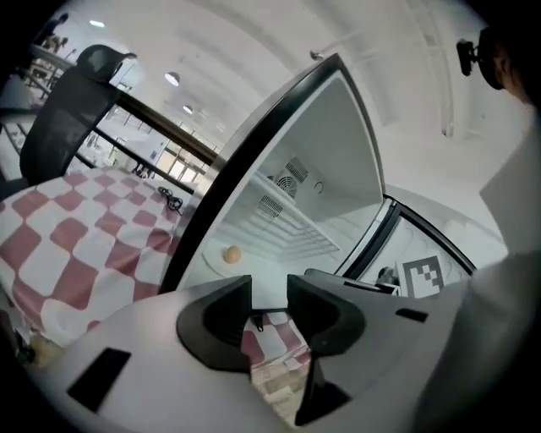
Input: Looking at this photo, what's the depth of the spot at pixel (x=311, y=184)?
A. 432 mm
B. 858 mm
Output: A.
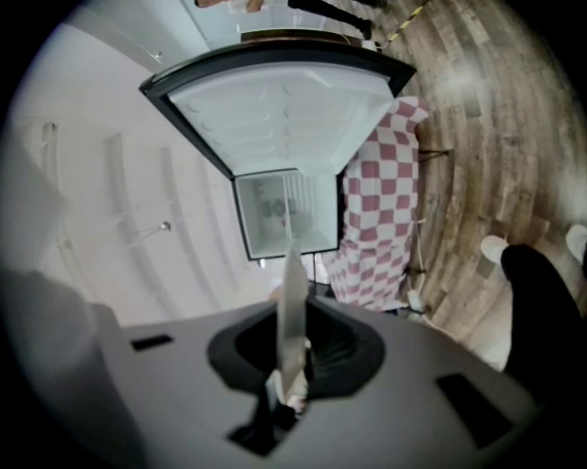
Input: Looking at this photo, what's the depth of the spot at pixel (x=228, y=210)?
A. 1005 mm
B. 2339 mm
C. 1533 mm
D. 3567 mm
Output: D.
